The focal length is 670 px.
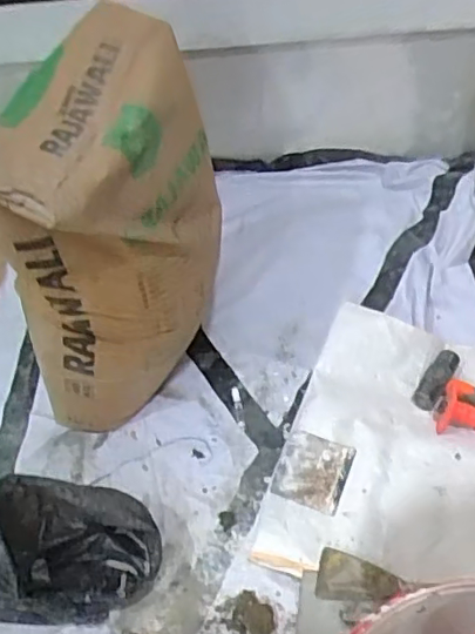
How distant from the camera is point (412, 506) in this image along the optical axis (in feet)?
3.122

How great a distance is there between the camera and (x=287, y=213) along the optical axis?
128.6 centimetres

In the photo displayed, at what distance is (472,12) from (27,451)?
3.232 ft

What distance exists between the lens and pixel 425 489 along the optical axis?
3.172 feet

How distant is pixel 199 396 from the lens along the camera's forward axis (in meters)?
1.097

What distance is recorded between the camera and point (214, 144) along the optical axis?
4.297 ft

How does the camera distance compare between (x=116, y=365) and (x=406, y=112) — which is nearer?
(x=116, y=365)

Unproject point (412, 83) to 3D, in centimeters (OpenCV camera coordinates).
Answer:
(30.7, -40.6, 121.4)

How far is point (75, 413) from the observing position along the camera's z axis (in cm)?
104.4

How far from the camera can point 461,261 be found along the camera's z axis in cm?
118.6

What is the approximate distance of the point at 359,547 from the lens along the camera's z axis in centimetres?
91.7

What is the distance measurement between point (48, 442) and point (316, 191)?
0.670 metres

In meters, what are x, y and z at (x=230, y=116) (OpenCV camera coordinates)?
(-0.012, -0.359, 1.257)

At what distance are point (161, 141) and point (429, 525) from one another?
0.630 meters

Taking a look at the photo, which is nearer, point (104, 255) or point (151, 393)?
point (104, 255)

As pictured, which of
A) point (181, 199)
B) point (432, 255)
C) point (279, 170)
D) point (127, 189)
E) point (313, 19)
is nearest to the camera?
point (127, 189)

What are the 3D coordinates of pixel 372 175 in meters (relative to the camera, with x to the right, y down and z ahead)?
(0.260, -0.270, 1.318)

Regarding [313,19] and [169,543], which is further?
[313,19]

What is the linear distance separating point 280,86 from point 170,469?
0.679 meters

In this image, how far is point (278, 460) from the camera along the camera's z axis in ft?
3.260

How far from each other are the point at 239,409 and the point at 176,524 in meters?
0.216

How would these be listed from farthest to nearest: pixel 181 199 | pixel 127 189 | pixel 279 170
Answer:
pixel 279 170 > pixel 181 199 > pixel 127 189

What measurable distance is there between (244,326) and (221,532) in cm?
36.4
